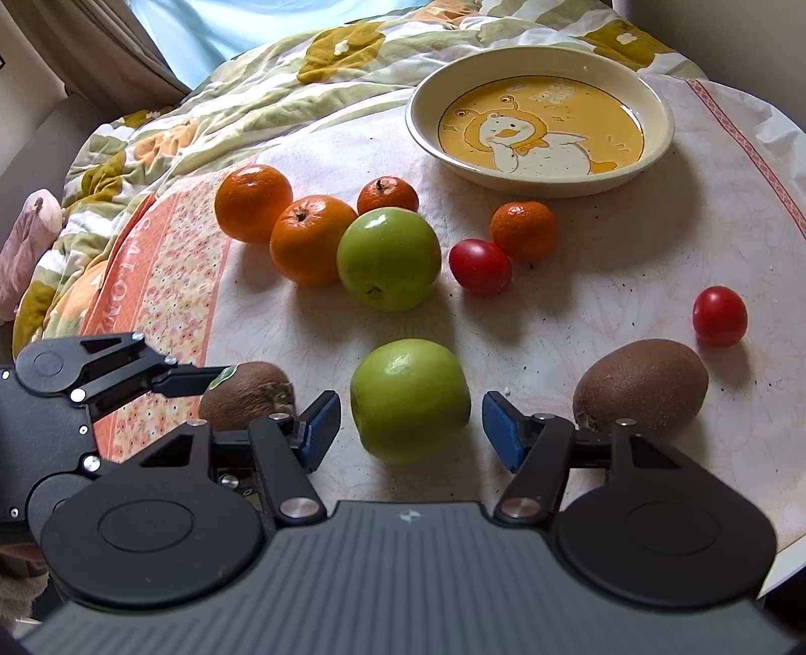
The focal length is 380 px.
Input: which way does the red cherry tomato at (719, 314) need to move to get to the small tangerine? left or right?
Output: left
Input: Moving the white cloth at (604, 282) toward the small tangerine: is that a move to the left or to the right in this view?
Output: left
Input: right or left: where does the white cloth at (604, 282) have to go to get to the large orange at (309, 239)?
Output: left
